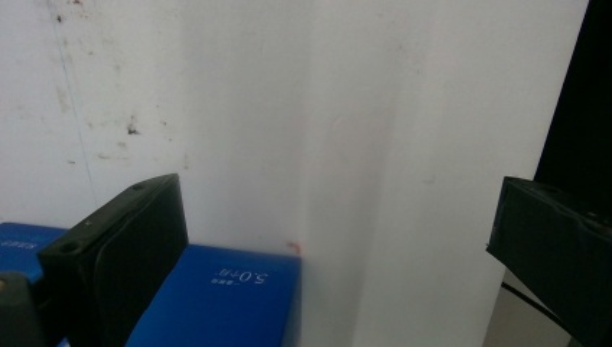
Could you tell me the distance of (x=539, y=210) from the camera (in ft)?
0.247

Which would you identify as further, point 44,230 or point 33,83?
point 44,230

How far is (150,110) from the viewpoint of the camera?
203mm

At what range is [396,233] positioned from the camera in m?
0.212

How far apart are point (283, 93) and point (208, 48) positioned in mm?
51

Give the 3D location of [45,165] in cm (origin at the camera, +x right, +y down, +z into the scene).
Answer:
(-19.1, -0.6, 22.7)

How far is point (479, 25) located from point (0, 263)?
32.2 cm

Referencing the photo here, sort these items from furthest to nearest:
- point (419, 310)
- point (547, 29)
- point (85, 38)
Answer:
point (419, 310) → point (85, 38) → point (547, 29)

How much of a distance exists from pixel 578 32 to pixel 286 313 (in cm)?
21.5

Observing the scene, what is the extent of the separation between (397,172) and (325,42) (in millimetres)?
89

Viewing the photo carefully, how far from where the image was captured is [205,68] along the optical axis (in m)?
0.189

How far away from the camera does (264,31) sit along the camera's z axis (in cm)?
17.8

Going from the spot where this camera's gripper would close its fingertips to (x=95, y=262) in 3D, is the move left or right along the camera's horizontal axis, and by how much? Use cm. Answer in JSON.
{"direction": "left", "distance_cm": 4.9}

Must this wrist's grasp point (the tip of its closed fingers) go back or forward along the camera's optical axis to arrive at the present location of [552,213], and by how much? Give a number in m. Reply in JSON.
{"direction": "back", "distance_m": 0.042}

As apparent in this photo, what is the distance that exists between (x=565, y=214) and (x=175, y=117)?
0.656 ft

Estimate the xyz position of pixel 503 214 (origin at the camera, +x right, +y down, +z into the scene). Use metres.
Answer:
(0.055, 0.011, 0.087)

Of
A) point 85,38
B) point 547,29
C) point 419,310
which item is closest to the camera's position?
point 547,29

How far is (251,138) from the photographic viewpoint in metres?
0.201

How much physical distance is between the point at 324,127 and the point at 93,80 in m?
0.152

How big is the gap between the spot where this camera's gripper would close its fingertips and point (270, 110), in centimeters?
9.8

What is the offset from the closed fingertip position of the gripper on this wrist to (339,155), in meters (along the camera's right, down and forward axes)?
(0.012, -0.019, 0.085)

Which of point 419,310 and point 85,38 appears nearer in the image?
point 85,38

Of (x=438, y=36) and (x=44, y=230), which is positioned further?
(x=44, y=230)

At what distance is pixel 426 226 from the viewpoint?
208mm

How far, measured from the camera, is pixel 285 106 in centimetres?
19.1

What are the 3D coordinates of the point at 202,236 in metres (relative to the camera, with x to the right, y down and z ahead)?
(-0.077, 0.046, 0.232)

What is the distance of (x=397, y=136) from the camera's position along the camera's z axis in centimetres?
19.0
